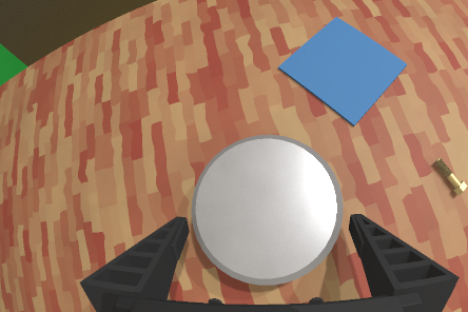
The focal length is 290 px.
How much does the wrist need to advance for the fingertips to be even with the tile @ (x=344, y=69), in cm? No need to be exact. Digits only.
9

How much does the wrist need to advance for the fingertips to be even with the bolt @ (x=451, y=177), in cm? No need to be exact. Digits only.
2

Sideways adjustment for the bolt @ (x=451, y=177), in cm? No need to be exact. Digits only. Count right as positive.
13

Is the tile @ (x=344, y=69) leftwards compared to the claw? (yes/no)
No

